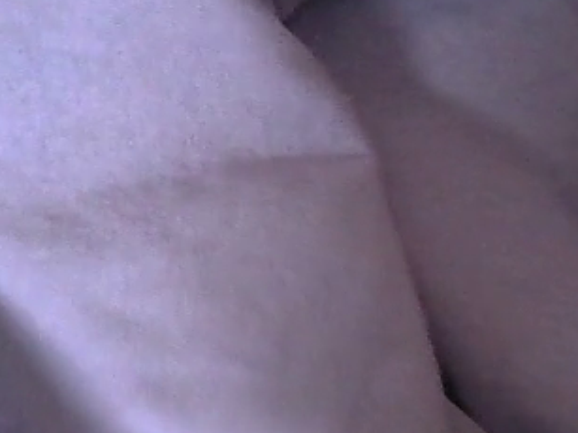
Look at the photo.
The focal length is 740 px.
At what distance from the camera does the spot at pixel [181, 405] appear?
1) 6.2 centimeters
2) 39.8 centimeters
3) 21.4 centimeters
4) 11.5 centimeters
4
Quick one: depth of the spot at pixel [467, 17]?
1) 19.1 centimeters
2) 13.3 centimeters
2
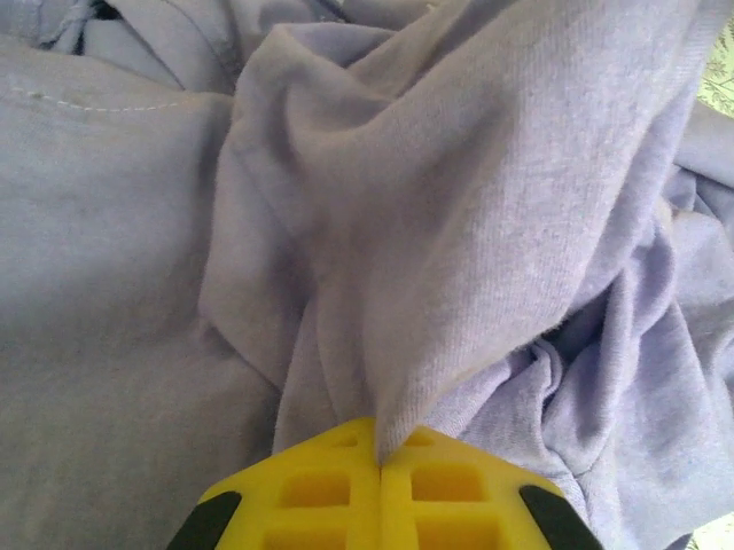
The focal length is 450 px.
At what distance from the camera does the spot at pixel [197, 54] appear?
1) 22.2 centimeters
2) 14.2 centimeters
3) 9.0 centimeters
2
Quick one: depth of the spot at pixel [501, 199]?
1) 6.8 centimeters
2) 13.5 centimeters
1
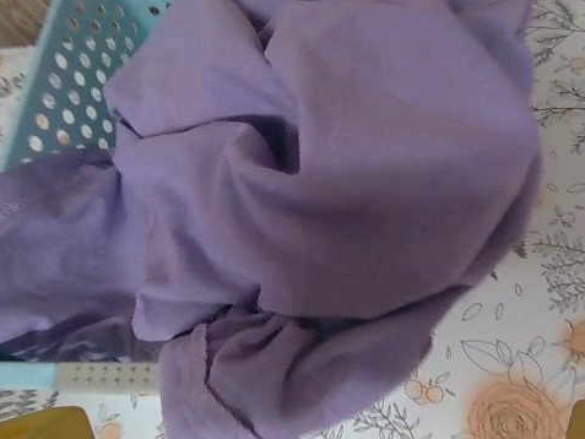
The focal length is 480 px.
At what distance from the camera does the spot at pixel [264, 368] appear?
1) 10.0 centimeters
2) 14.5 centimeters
2
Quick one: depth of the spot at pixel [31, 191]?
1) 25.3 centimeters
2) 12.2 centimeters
1
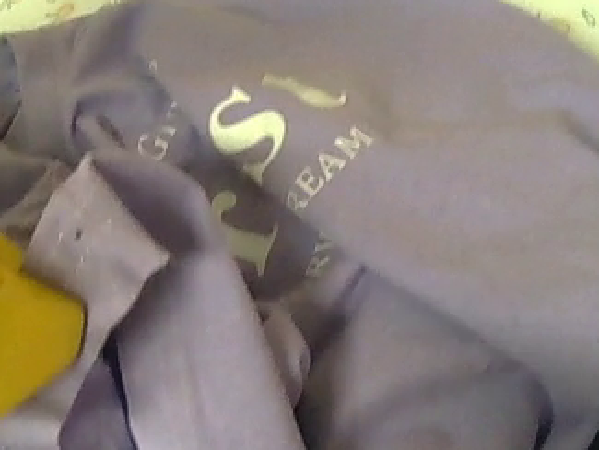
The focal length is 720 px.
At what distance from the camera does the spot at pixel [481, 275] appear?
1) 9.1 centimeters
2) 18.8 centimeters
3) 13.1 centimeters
2
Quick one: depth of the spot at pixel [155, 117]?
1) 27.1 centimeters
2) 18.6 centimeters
1
